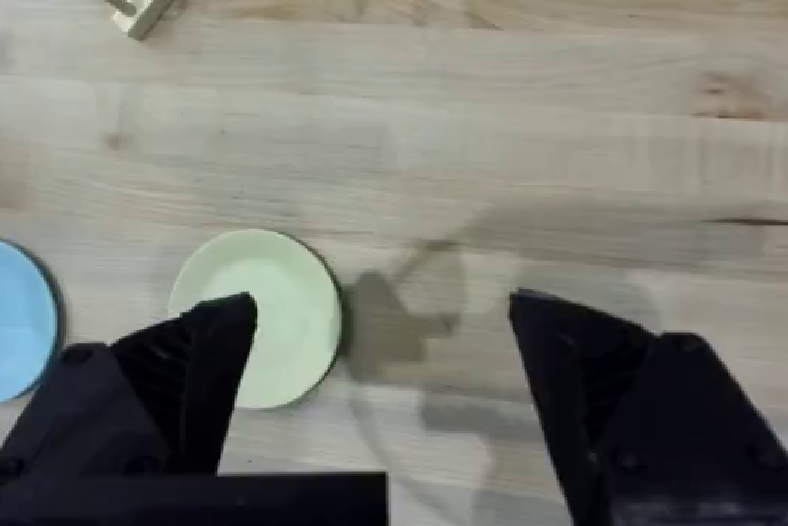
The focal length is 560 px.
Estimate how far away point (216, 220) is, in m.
0.367
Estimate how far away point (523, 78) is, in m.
0.339
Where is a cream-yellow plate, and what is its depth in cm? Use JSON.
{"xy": [252, 260], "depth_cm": 35.8}
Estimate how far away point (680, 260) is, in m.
0.329
